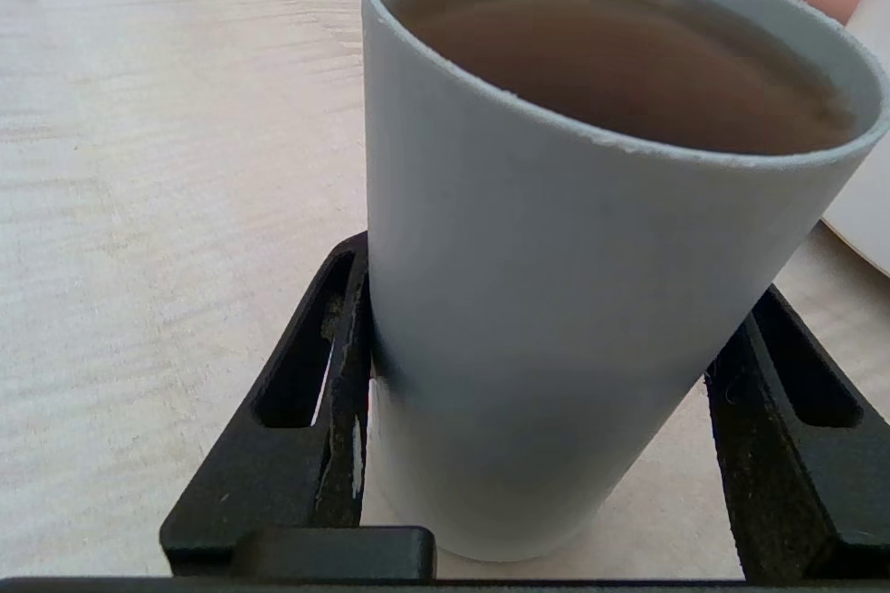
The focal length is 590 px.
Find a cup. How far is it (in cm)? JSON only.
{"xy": [585, 245], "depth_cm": 5.8}
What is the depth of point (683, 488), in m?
0.152
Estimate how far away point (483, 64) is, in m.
0.104
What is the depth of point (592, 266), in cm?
6.0
